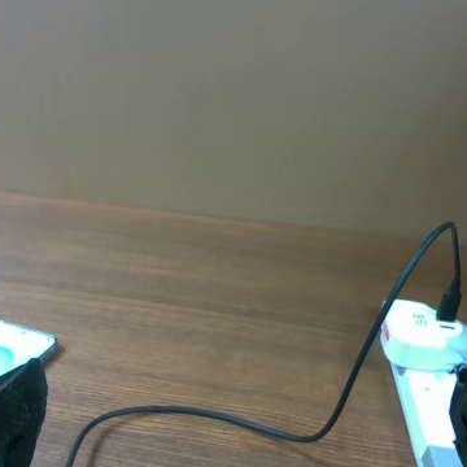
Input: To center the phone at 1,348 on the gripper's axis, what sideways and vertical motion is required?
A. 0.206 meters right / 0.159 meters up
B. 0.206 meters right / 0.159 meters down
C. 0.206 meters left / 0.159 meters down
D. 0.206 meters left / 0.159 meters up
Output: C
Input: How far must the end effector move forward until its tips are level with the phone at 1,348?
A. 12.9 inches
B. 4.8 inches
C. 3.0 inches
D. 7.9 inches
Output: D
